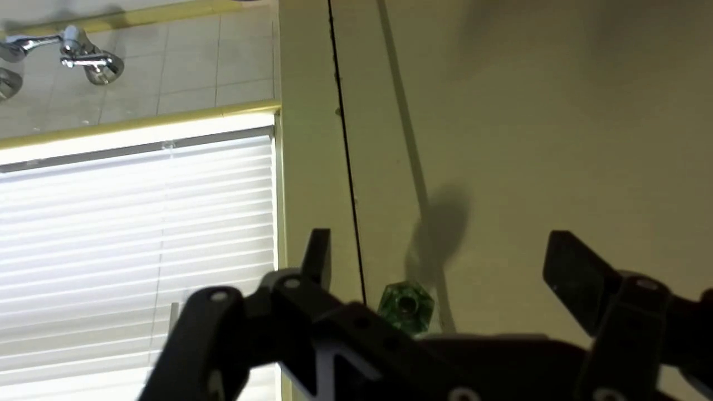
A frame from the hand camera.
[request] Does the gap between the lens and point [296, 76] exceed 700 mm? Yes or no?
[reply] No
[request] What's the 3D distance point [256, 141] to point [239, 127] (millimeters)?
[reply] 60
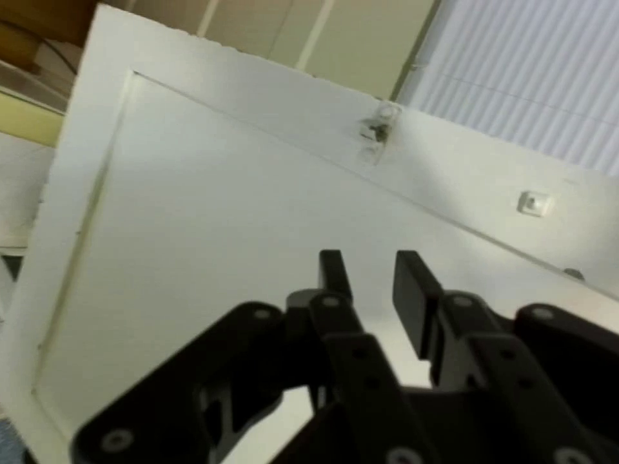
[request] Does the gap between the lens and point [570, 65] exceed 200 mm? Yes or no?
[reply] Yes
[request] What's the 3D distance point [349, 412] to point [416, 71] (millimeters)?
[reply] 288
